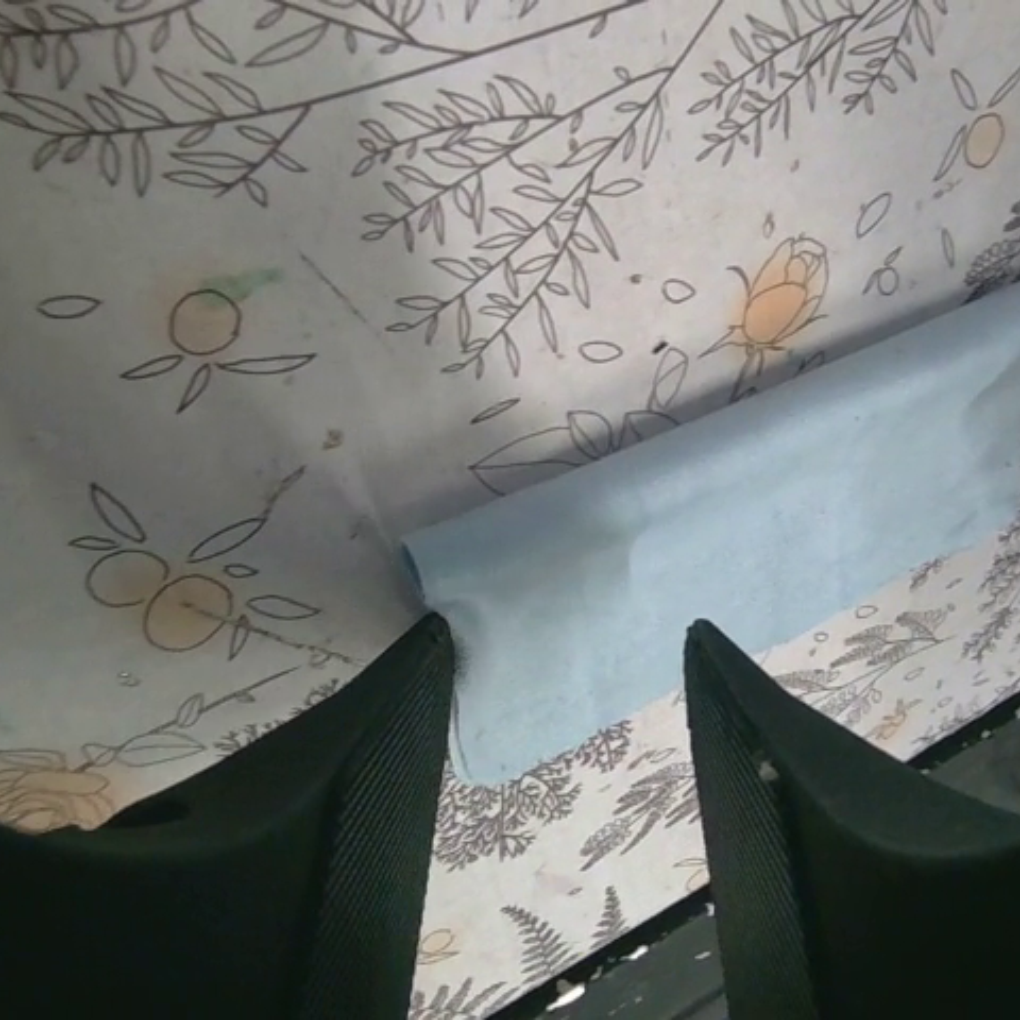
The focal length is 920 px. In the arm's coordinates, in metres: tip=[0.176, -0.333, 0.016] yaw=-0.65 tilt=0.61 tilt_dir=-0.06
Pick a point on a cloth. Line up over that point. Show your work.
Cloth: pixel (749, 519)
Going straight down, the gripper lands at: (547, 610)
Offset right in the picture ~ 0.042 m
Offset up in the picture ~ 0.006 m
Picture right, in the arm's axes = (cos(yaw), sin(yaw)) = (cos(-0.65), sin(-0.65)) = (0.796, -0.605)
Picture up, in the arm's axes = (-sin(yaw), cos(yaw)) = (0.605, 0.796)
Move = offset right * picture right + offset up * picture up = 0.042 * (0.796, -0.605) + 0.006 * (0.605, 0.796) = (0.037, -0.021) m
Goal = tip + move = (0.176, -0.333) + (0.037, -0.021) = (0.213, -0.354) m
Distance to move = sqrt(0.037**2 + (-0.021)**2) = 0.043 m
Already lined up (within 0.02 m)? 0.043 >= 0.02, so no
